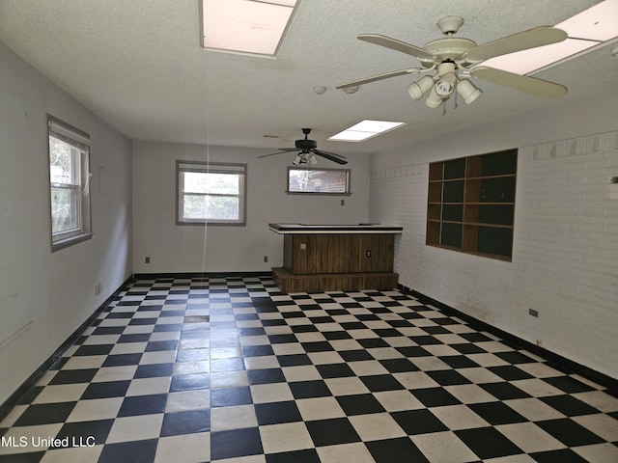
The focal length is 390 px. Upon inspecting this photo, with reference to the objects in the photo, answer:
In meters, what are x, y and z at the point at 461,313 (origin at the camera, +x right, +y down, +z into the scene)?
(1.99, 1.07, 5.05)

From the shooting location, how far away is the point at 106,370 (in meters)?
3.28

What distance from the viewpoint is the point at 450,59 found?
1935 millimetres

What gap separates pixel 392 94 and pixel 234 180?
175 inches

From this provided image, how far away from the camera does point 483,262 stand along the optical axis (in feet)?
15.3

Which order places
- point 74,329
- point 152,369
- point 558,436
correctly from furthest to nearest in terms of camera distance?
point 74,329, point 152,369, point 558,436

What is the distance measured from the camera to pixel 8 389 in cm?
261

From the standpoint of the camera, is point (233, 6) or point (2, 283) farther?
point (2, 283)

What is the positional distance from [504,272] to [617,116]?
1.86 meters

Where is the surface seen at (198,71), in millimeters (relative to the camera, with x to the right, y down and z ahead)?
(-873, -1262, 3043)

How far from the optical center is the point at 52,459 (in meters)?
2.15

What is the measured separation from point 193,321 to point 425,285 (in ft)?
11.2

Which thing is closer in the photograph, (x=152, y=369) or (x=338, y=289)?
(x=152, y=369)

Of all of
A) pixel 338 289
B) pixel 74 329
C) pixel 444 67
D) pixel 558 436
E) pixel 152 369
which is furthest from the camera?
pixel 338 289

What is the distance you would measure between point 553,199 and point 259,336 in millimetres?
3300

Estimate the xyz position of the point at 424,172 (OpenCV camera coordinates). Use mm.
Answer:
(1808, -930, 6039)

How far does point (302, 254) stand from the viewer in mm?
6430

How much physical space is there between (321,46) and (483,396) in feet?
9.32

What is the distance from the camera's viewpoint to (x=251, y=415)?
2648mm

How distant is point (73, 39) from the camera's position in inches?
97.3

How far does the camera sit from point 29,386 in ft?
9.57

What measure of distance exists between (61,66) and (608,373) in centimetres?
504
